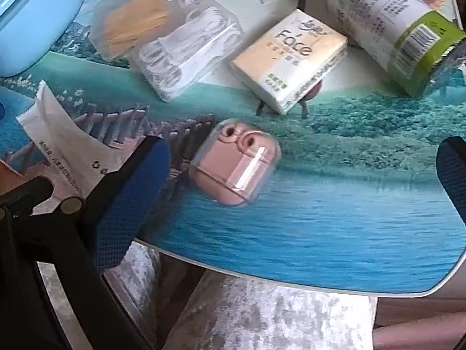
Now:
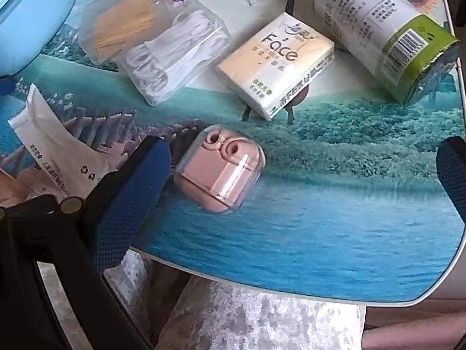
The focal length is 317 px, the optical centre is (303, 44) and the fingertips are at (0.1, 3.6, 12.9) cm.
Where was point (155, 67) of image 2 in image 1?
[169, 63]
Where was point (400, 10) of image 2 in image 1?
[412, 6]
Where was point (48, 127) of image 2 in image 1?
[58, 124]
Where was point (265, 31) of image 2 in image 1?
[278, 27]
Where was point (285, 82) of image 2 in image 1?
[300, 77]
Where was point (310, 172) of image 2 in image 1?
[324, 165]
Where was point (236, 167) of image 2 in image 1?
[252, 160]
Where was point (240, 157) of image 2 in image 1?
[256, 150]
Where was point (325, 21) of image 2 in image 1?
[338, 18]
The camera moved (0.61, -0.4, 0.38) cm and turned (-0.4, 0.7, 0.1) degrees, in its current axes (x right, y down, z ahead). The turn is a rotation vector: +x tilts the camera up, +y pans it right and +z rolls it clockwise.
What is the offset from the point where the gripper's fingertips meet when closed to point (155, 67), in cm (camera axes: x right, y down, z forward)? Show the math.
Same point in image 1: (169, 63)
Lens distortion: too large to triangulate
Depth by eye ≈ 20.2 cm
Right of the camera ≈ -10.2 cm
Down from the camera ≈ 1.6 cm
Offset = (right, down, depth) − fingertips = (-10.2, 1.6, 20.2) − (0.1, 3.6, 12.9) = (-10.3, -2.0, 7.3) cm
Would the fingertips close on that exact spot? no
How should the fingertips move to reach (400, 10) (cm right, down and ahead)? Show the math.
Same point in image 1: (412, 6)
Lens distortion: small
With the camera's turn undone = (412, 6) rotated by (0.4, -0.7, -0.1) degrees = (408, 4)
Disparity in x = 408 − 400 = 8 px, too small to triangulate
Depth by eye ≈ 16.9 cm
Right of the camera ≈ 5.4 cm
Down from the camera ≈ -1.9 cm
Offset = (right, down, depth) − fingertips = (5.4, -1.9, 16.9) − (0.1, 3.6, 12.9) = (5.3, -5.5, 4.0) cm
Would the fingertips close on that exact spot? no
